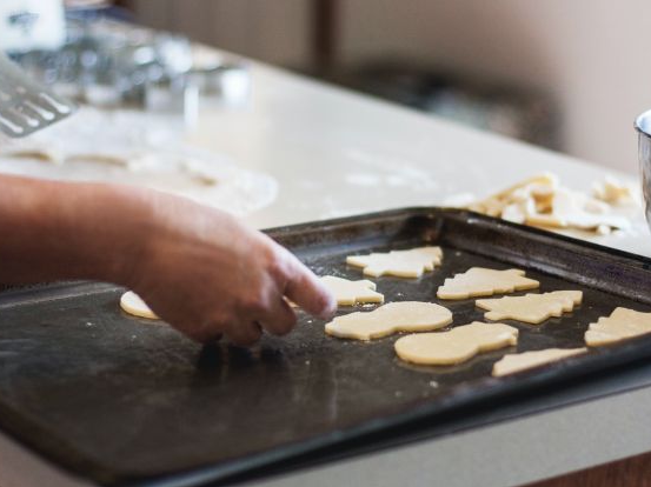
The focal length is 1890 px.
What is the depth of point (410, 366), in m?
1.115
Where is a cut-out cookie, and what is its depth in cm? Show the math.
Location: (390, 320)
Edge pixels: (324, 329), (450, 313)
Size in the image = √((450 − 324)² + (329 − 313)²) = 127 px
True size ≈ 8.0 cm
Depth = focal length × true size ÷ size in the image = 1890 × 8.0 ÷ 127 = 119.1 cm
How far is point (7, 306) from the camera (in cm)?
120.9
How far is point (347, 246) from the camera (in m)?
1.377
